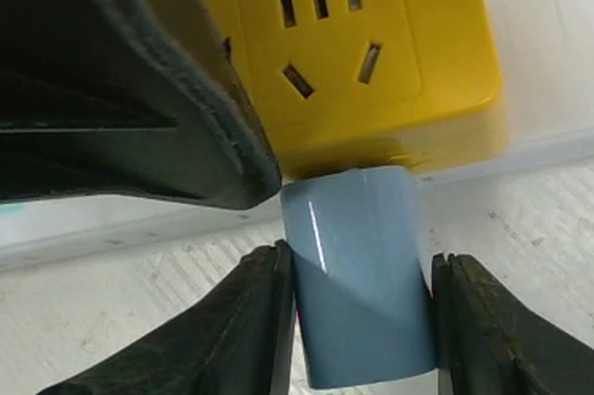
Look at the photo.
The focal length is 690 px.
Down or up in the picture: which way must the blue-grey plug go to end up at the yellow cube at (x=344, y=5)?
Up.

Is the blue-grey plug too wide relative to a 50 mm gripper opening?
No.

